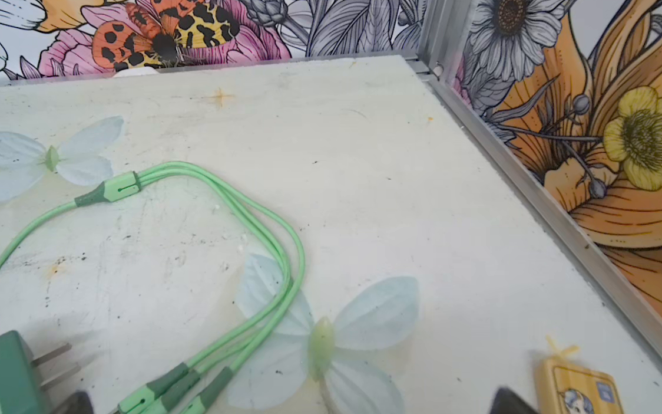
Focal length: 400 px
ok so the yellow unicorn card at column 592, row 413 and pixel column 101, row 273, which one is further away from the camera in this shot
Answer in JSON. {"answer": "pixel column 101, row 273"}
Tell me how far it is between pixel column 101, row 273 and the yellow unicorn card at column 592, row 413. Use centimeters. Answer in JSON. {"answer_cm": 25.4}
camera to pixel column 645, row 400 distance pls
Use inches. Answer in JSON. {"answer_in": 8.3}
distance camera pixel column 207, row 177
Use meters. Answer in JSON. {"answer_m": 0.268}
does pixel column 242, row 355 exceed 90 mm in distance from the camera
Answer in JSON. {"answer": true}
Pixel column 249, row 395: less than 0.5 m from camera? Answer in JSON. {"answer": true}
